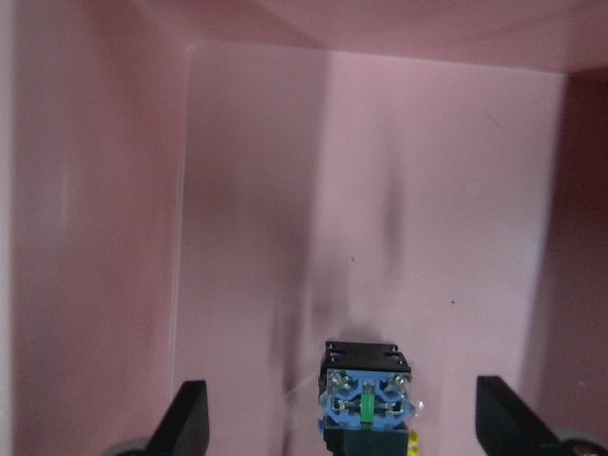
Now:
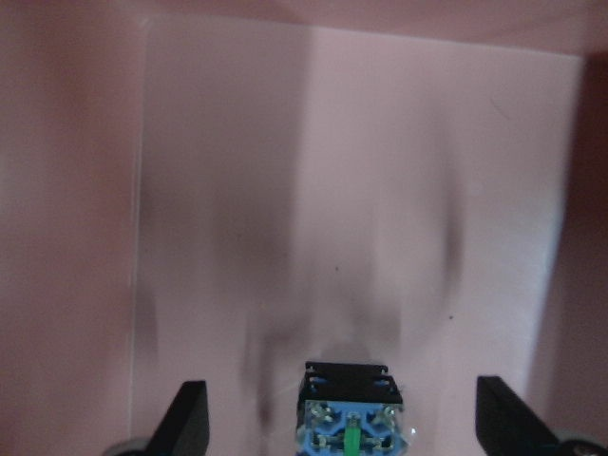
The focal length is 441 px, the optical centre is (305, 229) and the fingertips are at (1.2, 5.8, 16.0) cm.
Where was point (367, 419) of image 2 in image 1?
[380, 386]
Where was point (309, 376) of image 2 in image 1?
[329, 352]
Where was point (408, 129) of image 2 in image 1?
[413, 138]
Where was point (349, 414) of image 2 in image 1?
[364, 382]
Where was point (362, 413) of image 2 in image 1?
[376, 381]
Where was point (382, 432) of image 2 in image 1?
[393, 398]
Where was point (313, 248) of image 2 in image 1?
[332, 241]
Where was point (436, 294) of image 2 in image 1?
[439, 282]
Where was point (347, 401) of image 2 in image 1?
[362, 370]
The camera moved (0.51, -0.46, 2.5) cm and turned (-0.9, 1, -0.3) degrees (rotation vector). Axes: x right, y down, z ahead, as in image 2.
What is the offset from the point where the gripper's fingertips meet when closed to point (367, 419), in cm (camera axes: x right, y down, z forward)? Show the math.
Same point in image 1: (380, 386)
Lens distortion: small
Without the rotation = (380, 386) rotated by (0.9, -1, 0.3) degrees = (371, 378)
Disparity in y = 378 - 419 = -41 px
Pixels from centre = 378 - 229 = 149 px
Depth = (focal length * move down - pixels from centre * move ahead) / disparity = (441 * (-0.46) - 149 * 2.5) / (-41) = (-202.86 - 372.5) / (-41) = -575.36 / (-41) = 14.0 cm
Right of the camera = (x - centre x) * depth / focal length = (367 - 305) * 14.0 / 441 = 2.0 cm
Down from the camera = (y - centre y) * depth / focal length = (419 - 229) * 14.0 / 441 = 6.0 cm
Offset = (right, down, depth) - fingertips = (2.0, 6.0, 14.0) - (1.2, 5.8, 16.0) = (0.8, 0.2, -2.0) cm
Between the fingers? yes
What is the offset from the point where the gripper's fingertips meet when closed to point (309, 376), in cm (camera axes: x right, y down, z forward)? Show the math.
Same point in image 1: (329, 352)
Lens distortion: small
Without the rotation = (329, 352) rotated by (0.9, -1, 0.3) degrees = (321, 345)
Disparity in y = 345 - 376 = -31 px
Pixels from centre = 345 - 229 = 116 px
Depth = (focal length * move down - pixels from centre * move ahead) / disparity = (441 * (-0.46) - 116 * 2.5) / (-31) = (-202.86 - 290) / (-31) = -492.86 / (-31) = 15.9 cm
Right of the camera = (x - centre x) * depth / focal length = (309 - 305) * 15.9 / 441 = 0.1 cm
Down from the camera = (y - centre y) * depth / focal length = (376 - 229) * 15.9 / 441 = 5.3 cm
Offset = (right, down, depth) - fingertips = (0.1, 5.3, 15.9) - (1.2, 5.8, 16.0) = (-1.1, -0.5, -0.1) cm
Between the fingers? yes
